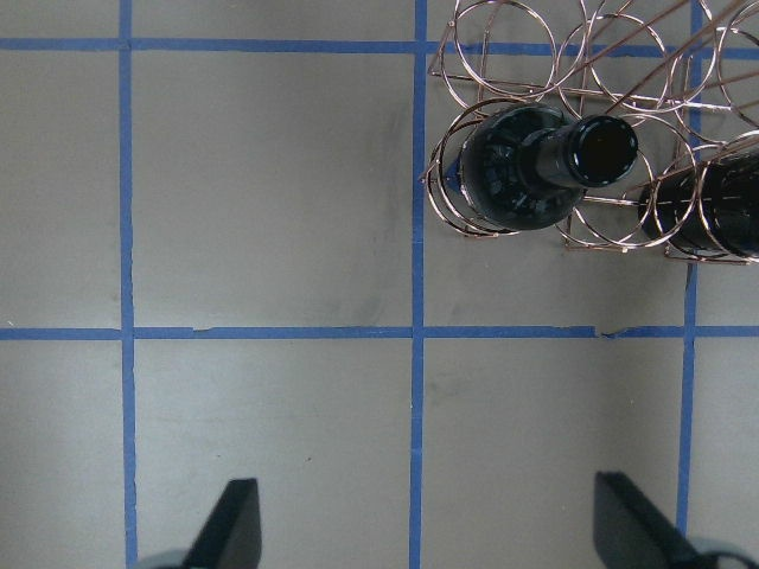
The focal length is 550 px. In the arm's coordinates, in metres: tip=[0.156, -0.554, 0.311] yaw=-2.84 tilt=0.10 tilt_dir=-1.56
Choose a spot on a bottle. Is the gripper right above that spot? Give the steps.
Bottle: at (525, 166)
Going straight down, the gripper lands at: (387, 354)
Offset right in the picture ≈ 0.063 m
Offset up in the picture ≈ 0.116 m
Picture right, in the arm's axes = (cos(yaw), sin(yaw)) = (cos(-2.84), sin(-2.84)) = (-0.955, -0.297)
Picture up, in the arm's axes = (-sin(yaw), cos(yaw)) = (0.297, -0.955)
Move = offset right × picture right + offset up × picture up = 0.063 × (-0.955, -0.297) + 0.116 × (0.297, -0.955) = (-0.026, -0.129) m
Target = tip + move = (0.156, -0.554) + (-0.026, -0.129) = (0.130, -0.683) m
Length of the move = √((-0.026)² + (-0.129)²) = 0.132 m
Lined up (within 0.02 m)? 0.132 ≥ 0.02, so no
